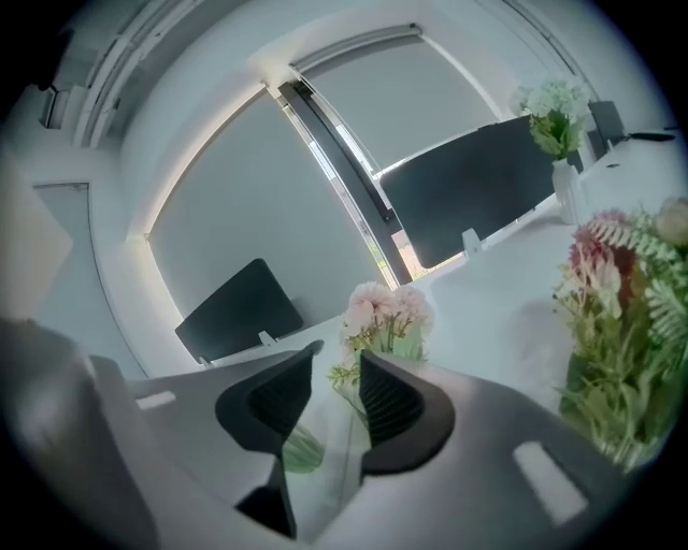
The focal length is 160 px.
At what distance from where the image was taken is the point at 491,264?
244 mm

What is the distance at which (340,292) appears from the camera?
1.884 feet

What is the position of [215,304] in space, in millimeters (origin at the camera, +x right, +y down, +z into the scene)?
(-446, 114, 488)

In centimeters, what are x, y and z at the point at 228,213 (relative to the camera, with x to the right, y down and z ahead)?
(-47.2, -24.9, 57.9)

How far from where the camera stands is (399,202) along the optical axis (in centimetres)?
31.5

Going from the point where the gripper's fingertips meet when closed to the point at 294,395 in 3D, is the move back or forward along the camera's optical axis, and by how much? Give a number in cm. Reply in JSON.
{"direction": "back", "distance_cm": 3.3}

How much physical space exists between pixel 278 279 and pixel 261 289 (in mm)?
164

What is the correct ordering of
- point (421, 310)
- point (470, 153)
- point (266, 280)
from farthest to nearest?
point (266, 280)
point (470, 153)
point (421, 310)

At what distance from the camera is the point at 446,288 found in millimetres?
278

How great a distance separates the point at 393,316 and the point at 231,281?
0.482m

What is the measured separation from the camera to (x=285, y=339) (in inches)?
18.59

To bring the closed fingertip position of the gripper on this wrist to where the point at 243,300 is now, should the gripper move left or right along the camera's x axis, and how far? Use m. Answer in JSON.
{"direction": "left", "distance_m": 0.297}

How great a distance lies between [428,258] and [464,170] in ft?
0.706

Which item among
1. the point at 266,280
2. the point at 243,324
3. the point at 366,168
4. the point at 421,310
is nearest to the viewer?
the point at 421,310

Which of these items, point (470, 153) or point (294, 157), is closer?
point (470, 153)

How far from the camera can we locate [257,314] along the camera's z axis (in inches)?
18.31

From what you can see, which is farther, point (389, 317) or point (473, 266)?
point (473, 266)

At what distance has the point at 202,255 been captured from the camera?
651 mm

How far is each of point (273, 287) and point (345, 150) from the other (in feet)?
1.951

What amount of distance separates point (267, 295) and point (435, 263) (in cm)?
45.0

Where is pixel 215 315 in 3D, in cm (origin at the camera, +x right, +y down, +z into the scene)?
(-46.5, 15.9, 50.4)

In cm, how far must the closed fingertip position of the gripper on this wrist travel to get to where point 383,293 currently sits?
10.9

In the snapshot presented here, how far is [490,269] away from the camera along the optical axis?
237 mm

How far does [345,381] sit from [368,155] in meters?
0.635

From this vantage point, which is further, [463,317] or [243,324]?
[243,324]

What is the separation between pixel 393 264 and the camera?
625mm

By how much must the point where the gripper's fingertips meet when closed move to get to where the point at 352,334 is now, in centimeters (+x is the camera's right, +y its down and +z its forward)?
(2.0, 2.0, 7.6)
